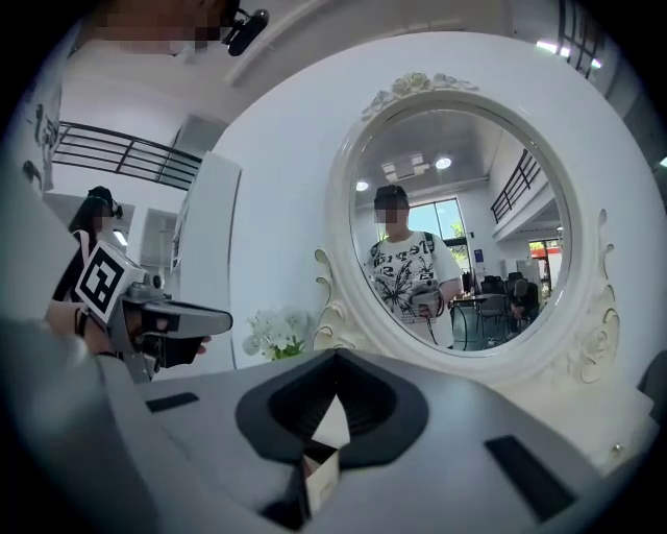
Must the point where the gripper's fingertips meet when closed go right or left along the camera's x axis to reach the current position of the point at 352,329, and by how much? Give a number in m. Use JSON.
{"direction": "right", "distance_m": 0.040}

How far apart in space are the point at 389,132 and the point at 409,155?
0.086 metres

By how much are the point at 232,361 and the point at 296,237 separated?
800mm

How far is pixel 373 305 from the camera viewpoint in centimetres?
27.5

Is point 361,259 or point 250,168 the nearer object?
point 361,259

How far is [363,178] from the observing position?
332 millimetres

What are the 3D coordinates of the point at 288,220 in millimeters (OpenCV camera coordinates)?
(-158, -164, 495)

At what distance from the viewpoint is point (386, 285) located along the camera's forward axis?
0.295m

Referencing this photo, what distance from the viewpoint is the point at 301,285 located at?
1.483 feet

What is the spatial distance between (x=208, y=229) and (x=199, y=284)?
277 mm

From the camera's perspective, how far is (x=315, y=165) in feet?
1.432

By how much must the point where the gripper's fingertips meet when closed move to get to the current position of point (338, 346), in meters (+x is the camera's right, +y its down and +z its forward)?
(0.011, 0.103, 0.195)

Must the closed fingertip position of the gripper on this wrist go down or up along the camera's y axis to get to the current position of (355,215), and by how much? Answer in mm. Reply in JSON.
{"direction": "up", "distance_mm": 175}

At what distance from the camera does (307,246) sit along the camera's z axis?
0.446m

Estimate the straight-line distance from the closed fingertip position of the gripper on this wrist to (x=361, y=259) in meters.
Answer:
0.233

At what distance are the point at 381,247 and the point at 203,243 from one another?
0.829 m

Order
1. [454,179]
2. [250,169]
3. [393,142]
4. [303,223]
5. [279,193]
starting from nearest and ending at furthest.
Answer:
[454,179] < [393,142] < [303,223] < [279,193] < [250,169]

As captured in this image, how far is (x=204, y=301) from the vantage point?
640 mm

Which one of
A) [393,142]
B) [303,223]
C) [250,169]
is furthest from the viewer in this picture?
[250,169]

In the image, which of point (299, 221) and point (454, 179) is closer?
point (454, 179)

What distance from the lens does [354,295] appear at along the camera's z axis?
0.289 metres

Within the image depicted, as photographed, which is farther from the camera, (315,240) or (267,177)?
(267,177)

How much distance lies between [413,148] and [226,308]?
3.298 ft

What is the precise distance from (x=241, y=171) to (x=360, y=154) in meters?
0.835

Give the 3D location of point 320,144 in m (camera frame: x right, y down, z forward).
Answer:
(-0.050, -0.404, 0.426)

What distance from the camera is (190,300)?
0.582m

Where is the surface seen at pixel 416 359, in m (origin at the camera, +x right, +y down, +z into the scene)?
(0.131, 0.146, 0.221)
